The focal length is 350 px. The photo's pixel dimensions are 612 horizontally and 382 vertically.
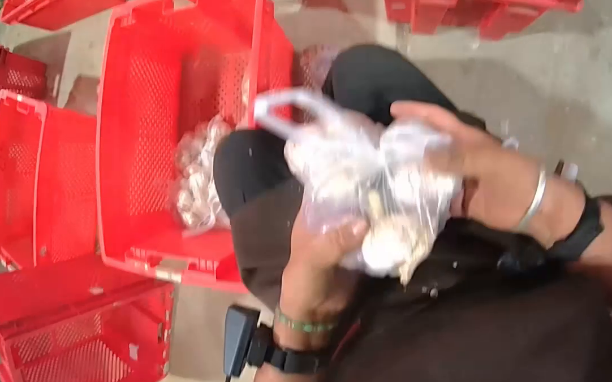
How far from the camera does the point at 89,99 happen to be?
1.142m

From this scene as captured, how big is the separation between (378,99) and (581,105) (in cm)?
73.9

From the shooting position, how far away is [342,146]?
27.0 centimetres

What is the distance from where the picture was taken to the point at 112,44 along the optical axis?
675 mm

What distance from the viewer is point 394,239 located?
0.247 m

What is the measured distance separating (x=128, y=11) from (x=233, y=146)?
54.1 cm

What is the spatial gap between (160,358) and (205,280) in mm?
652

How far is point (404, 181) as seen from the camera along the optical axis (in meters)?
0.248

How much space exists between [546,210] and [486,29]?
2.378 ft

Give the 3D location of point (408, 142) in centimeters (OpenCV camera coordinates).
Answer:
(8.2, -3.9, 27.0)

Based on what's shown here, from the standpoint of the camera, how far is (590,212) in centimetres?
21.9

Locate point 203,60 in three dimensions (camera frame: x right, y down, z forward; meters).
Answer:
(-0.309, -0.378, 0.945)

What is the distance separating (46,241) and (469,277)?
111.6 cm

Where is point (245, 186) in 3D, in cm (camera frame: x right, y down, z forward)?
(-7.7, -0.5, 43.7)

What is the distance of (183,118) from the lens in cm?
97.7

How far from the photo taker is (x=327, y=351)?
0.307 m

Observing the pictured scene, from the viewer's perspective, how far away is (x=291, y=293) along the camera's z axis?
29.5cm

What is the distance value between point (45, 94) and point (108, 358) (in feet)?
3.460
